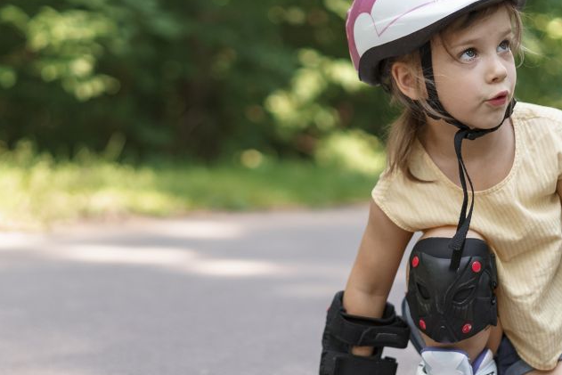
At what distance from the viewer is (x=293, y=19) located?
14.1 meters

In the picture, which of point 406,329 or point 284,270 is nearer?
point 406,329

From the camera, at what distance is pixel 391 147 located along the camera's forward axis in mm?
3205

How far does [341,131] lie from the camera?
14887 millimetres

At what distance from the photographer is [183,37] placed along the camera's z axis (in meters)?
13.1

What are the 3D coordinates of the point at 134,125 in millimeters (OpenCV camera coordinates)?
(-1567, -669, 13174)

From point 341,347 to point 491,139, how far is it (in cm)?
67

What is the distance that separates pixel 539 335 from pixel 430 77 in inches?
28.5

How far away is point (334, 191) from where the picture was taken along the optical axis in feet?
34.5

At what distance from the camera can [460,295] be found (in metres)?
2.96

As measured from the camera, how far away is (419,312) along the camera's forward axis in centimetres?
305

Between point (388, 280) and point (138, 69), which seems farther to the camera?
point (138, 69)

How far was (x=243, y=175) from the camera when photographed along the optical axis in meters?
11.0

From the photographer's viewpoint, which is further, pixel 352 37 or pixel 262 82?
pixel 262 82

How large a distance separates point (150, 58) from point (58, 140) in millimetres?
1308

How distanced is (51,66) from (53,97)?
2097 millimetres

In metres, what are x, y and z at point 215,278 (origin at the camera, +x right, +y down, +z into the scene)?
(-0.34, 0.48, 6.41)

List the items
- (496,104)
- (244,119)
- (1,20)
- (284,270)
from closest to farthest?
(496,104), (284,270), (1,20), (244,119)

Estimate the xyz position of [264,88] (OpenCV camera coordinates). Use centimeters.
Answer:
(-18, -108, 1335)

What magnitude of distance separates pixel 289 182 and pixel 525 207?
300 inches

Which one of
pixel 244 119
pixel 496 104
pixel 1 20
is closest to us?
pixel 496 104

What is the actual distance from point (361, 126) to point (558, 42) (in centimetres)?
293

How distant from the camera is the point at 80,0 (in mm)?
10533
